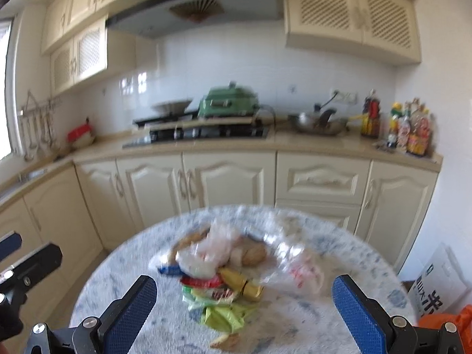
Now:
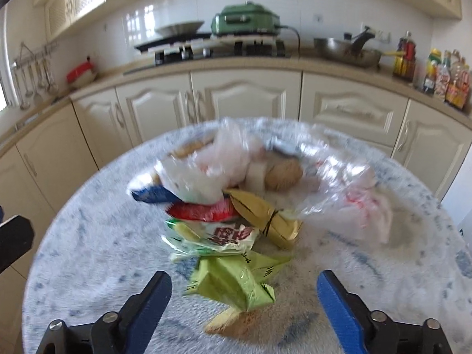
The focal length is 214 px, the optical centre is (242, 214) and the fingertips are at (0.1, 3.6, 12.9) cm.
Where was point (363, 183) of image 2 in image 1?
[301, 260]
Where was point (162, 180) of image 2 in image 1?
[180, 265]
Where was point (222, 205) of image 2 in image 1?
[215, 278]
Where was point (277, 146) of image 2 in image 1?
[250, 234]
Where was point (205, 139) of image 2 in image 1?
[201, 230]
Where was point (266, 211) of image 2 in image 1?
[241, 281]
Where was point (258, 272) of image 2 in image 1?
[237, 314]
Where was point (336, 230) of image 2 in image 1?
[285, 289]
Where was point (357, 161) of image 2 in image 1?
[298, 244]
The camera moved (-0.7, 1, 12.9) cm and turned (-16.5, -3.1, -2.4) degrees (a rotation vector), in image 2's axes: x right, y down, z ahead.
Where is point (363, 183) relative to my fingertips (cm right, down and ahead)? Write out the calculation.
Match in image 1: (301, 260)
Lens distortion: too large to triangulate
Depth ≈ 16.5 cm
Right of the camera ≈ 10.5 cm
Down from the camera ≈ -2.7 cm
From the fingertips = (right, down, depth) - fingertips = (10.5, -2.7, 16.5) - (0.1, 3.6, 12.9) = (10.4, -6.3, 3.6) cm
Is that point where the fingertips would close? no
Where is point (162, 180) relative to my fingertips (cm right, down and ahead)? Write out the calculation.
Match in image 1: (180, 265)
Lens distortion: small
Corrected for the turn = (180, 265) rotated by (16.5, 3.1, 2.4) degrees = (193, 200)
Parallax in x = 193 - 162 = 31 px
Pixels from centre = 193 - 242 = -49 px
Depth = (focal length · move right - pixels from centre · move ahead) / parallax = (214 · (-0.7) - (-49) · 12.9) / 31 = (-149.8 - (-632.1)) / 31 = 482.3 / 31 = 15.6 cm
Right of the camera ≈ -6.1 cm
Down from the camera ≈ -2.7 cm
From the fingertips = (right, down, depth) - fingertips = (-6.1, -2.7, 15.6) - (0.1, 3.6, 12.9) = (-6.2, -6.3, 2.7) cm
Is that point where the fingertips would close? no
